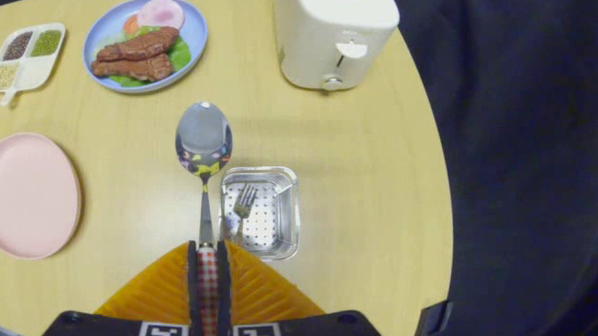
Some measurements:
Camera distance of the white toaster at 333,22? No need to be exact. Spell it out.
Twenty-six centimetres.
From where this photo was taken, how far away is the wooden table at 351,166? No need to be exact. Spell it out.
Forty-one centimetres.
camera to the fork at 244,202 distance pls
No need to be exact. Spell it out.
Thirty-four centimetres.
Depth to the divided white tray at 26,57, please. No need to be exact. Spell it out.
Thirty centimetres.
Can you tell me whether the metal spoon at 204,141 or the spot at 159,162 is closer to the camera?
The metal spoon at 204,141.
